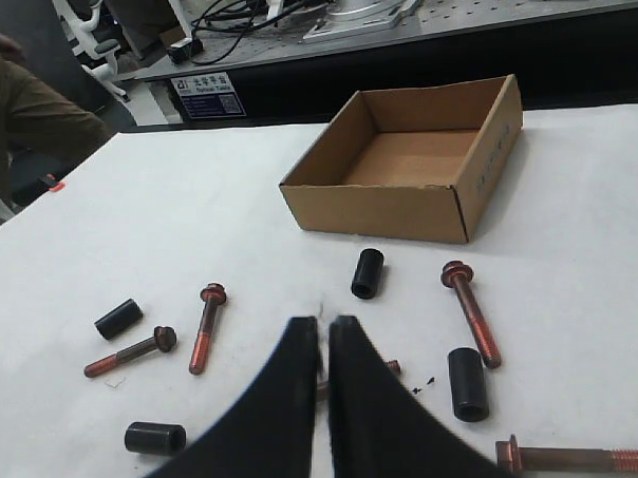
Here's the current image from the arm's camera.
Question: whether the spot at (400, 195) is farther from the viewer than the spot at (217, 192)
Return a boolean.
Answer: False

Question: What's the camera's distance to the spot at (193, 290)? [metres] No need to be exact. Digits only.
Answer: 0.43

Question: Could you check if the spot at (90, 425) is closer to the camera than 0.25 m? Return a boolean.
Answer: False

